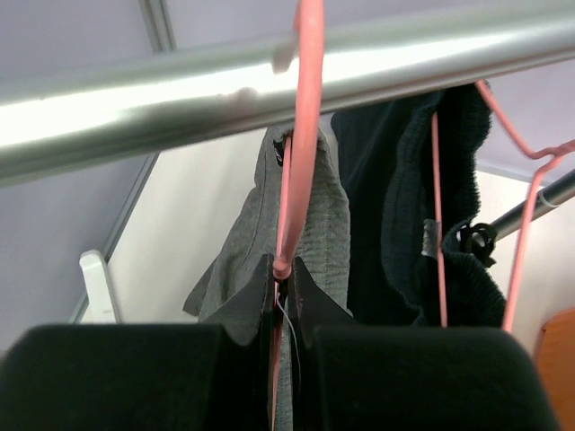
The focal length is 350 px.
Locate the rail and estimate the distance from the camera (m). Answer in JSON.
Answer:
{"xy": [135, 108], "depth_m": 0.083}

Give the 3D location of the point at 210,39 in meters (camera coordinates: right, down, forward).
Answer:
(-0.134, -0.305, 0.594)

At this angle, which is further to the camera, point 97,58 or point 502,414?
point 97,58

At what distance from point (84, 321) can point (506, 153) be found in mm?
789

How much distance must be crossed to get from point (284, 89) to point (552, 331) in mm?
619

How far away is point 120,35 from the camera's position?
1.638 feet

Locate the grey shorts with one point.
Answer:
[323,225]

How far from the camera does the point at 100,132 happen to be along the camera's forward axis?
0.084 m

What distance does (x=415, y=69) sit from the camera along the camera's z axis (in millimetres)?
99

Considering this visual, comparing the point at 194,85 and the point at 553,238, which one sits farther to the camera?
the point at 553,238

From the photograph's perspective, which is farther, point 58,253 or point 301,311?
point 58,253

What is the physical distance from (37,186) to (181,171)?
0.244m

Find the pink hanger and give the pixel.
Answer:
[301,135]

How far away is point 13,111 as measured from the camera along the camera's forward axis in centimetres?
7.9

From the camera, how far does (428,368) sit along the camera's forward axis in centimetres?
3.2

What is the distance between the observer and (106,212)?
0.570 metres

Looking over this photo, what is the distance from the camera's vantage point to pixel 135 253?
1.831 feet

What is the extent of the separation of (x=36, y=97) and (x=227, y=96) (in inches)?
1.72

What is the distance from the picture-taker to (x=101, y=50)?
466 millimetres

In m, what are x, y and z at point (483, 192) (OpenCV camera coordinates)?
(0.376, -0.050, 0.670)

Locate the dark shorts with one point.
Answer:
(395, 206)
